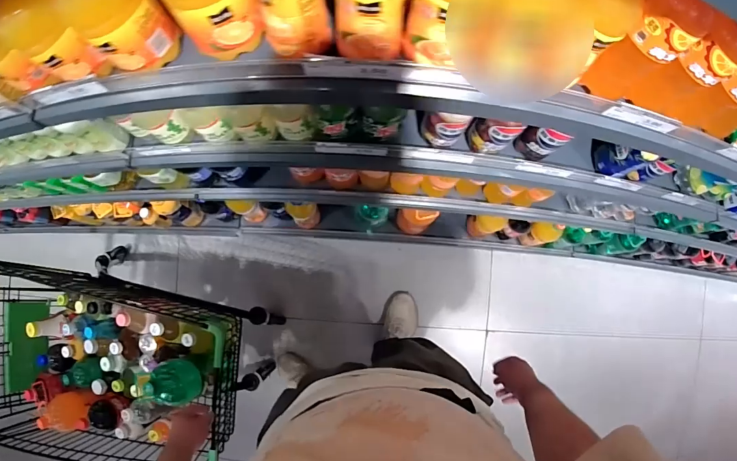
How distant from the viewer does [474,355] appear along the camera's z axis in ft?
4.78

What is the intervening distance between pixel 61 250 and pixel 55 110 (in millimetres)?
1347

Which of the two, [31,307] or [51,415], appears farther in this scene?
[31,307]

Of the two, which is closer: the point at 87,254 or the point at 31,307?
the point at 31,307

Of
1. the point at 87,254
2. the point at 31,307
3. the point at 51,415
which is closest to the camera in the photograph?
the point at 51,415

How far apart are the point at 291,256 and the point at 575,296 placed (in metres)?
1.09

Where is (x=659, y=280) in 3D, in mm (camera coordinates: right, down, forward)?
(1250, 151, 1475)

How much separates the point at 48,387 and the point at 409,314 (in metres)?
1.16

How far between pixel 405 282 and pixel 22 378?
4.208 ft

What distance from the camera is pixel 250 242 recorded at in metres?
1.45

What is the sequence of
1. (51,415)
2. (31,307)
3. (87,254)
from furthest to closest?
(87,254), (31,307), (51,415)

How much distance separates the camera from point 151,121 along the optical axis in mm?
581

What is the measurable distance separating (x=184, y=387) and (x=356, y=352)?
27.69 inches

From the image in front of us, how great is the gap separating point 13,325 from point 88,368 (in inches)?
9.89

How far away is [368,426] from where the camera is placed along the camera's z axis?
13.60 inches

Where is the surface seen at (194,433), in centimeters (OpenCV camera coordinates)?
(-29.7, 34.0, 61.4)

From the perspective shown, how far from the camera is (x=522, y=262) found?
4.914ft

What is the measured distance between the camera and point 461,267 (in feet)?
4.98

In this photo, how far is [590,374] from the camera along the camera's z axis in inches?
55.10

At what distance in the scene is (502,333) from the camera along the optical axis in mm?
1500

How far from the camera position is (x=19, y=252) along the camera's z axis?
1.41m

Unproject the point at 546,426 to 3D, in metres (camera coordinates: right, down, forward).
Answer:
(0.271, 0.277, 0.533)
